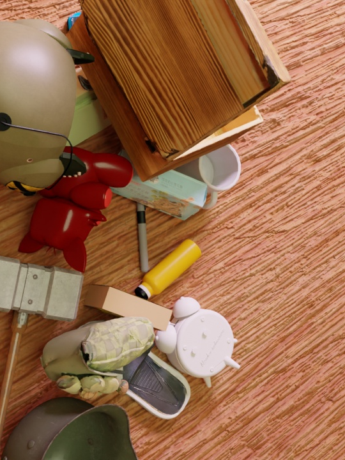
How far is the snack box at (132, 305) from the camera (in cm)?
102.2
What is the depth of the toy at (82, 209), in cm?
95.4
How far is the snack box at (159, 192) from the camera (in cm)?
104.5
